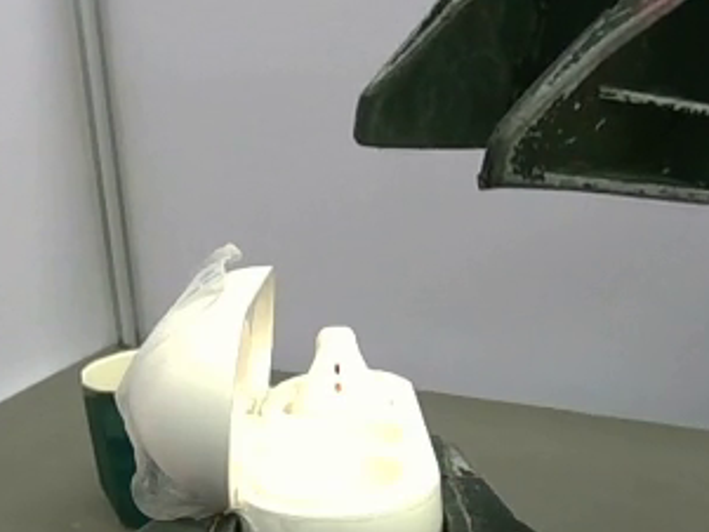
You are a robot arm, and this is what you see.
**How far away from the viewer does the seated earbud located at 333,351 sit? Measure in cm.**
That's 13.4cm.

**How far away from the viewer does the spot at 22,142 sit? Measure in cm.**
That's 92.5cm.

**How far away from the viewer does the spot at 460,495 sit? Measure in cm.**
That's 11.4cm.

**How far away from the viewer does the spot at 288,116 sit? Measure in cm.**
That's 92.3cm.

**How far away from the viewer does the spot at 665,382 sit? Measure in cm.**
That's 82.3cm.

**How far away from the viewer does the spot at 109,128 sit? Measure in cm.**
That's 101.2cm.

